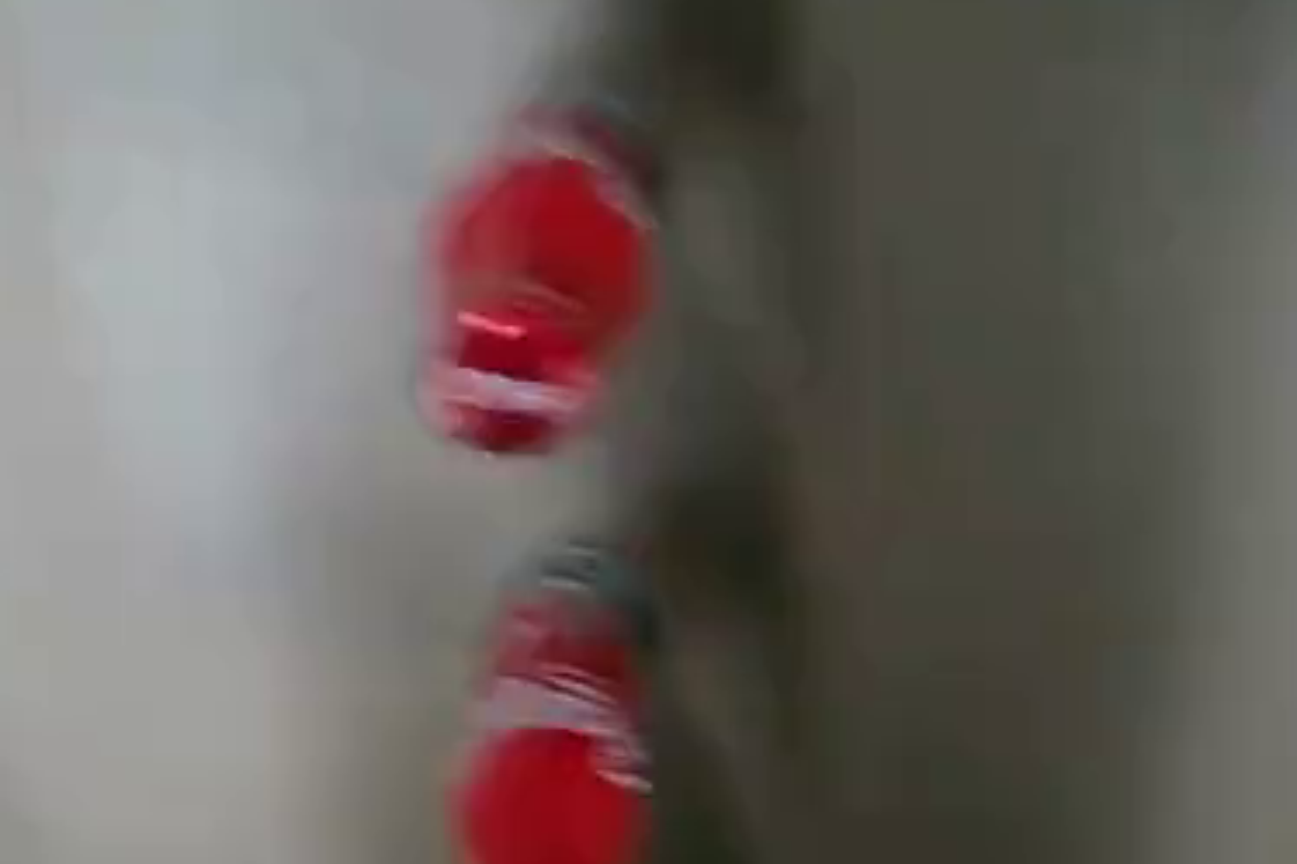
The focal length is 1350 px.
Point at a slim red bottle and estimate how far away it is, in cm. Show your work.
Position in the image: (549, 799)
Opposite edges: (460, 790), (646, 813)
Apparent size = √((646 − 460)² + (813 − 790)²) = 187 px
Physical size ≈ 5.1 cm
Distance from the camera = focal length × physical size / apparent size = 1350 × 5.1 / 187 = 36.8 cm
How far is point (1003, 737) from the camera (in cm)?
46.8
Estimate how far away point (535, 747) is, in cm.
36.2
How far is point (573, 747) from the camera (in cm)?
36.2
